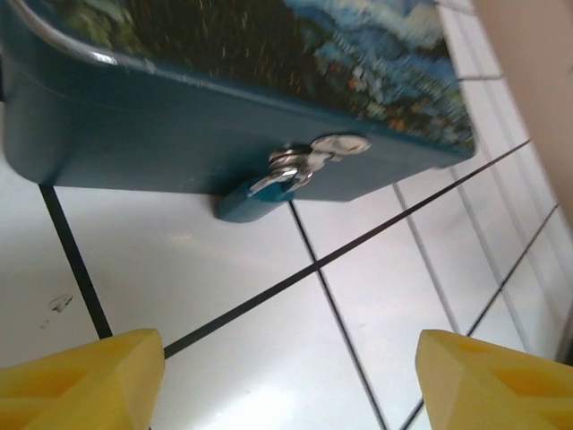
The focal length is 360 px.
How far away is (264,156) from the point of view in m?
0.121

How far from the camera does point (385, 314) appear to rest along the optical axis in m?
0.204

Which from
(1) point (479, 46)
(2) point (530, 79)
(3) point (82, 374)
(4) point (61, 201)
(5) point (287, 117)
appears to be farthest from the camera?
(2) point (530, 79)

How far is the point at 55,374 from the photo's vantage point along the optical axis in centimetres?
7.2

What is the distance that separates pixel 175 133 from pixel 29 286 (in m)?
0.065

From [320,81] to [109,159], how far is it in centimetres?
6.5

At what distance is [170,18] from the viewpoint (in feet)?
0.235

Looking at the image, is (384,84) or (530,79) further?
(530,79)

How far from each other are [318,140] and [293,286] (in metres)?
0.083

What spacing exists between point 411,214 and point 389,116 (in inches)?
5.88

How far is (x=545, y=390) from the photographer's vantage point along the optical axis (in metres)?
0.067

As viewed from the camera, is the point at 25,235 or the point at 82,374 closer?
the point at 82,374

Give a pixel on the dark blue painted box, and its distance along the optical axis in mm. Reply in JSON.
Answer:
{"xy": [179, 125], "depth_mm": 90}

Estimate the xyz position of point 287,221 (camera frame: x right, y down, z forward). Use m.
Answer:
(0.002, 0.002, 0.176)

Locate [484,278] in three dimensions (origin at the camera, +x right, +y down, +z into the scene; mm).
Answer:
(169, 52, 297)

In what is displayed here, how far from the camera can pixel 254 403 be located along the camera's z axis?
14.0cm

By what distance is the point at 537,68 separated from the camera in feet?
1.703

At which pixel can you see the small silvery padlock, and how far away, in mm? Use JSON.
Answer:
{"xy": [279, 177], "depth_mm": 128}

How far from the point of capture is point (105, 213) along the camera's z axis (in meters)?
0.124
